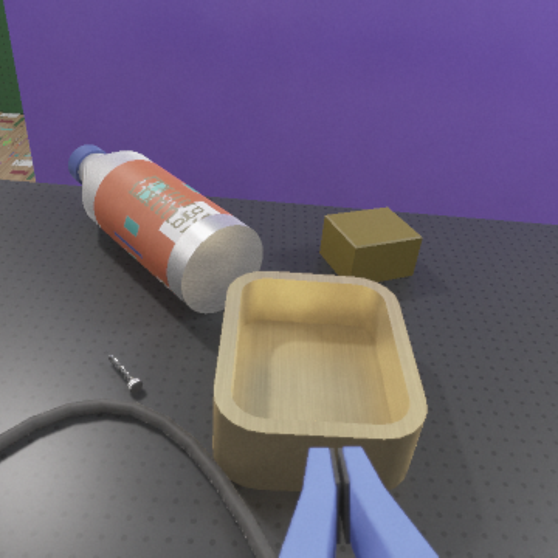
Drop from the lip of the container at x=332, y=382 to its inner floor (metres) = 0.03
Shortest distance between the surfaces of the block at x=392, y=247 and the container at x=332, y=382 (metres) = 0.04
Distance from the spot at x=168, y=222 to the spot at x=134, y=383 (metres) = 0.09
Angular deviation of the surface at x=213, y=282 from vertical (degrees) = 0
